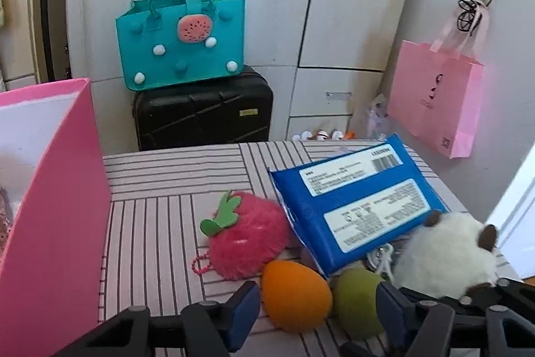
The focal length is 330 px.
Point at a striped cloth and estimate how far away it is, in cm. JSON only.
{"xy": [162, 223], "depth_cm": 23.8}
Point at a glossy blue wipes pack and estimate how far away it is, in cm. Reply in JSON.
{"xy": [357, 206], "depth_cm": 23.0}
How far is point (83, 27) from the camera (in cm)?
58.2
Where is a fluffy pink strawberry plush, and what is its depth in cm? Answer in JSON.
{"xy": [248, 240], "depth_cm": 20.4}
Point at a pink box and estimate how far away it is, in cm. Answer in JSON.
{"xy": [53, 206], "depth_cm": 11.9}
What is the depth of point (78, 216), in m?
0.155
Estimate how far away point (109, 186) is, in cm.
23.3
